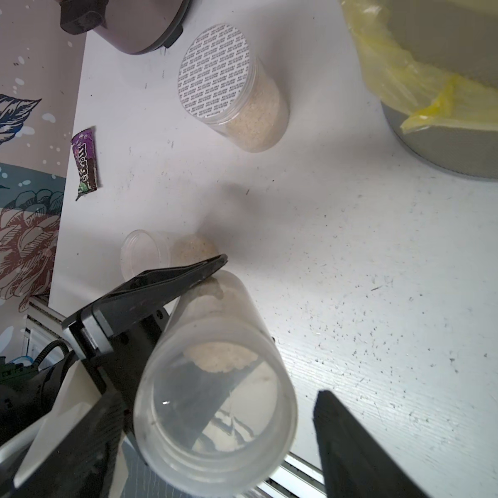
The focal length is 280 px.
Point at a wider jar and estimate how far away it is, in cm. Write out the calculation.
Pixel: (230, 94)
Edge pixels: (195, 117), (264, 70)
Span in the image = sqrt((264 - 195)^2 + (117 - 70)^2) = 83 px
True span ≈ 8.0 cm
Distance from the camera = focal length * true span / span in the image = 280 * 8.0 / 83 = 27.0 cm
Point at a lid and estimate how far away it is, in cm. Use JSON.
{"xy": [216, 63], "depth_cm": 26.9}
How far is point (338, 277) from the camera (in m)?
0.321
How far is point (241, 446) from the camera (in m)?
0.093
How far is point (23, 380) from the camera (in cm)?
20.0
